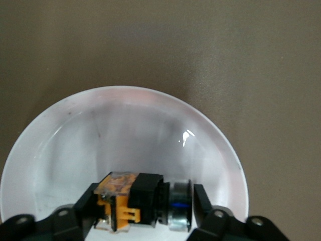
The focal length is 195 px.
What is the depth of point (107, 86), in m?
0.154
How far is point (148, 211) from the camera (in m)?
0.123
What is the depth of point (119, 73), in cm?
15.3
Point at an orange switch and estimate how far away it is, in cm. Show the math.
Location: (143, 203)
Edges: (97, 202), (191, 200)
Apparent size = √((191 - 97)² + (202 - 200)²) = 94 px
Real size ≈ 6.4 cm
Distance = focal length · real size / apparent size = 195 · 6.4 / 94 = 13.3 cm
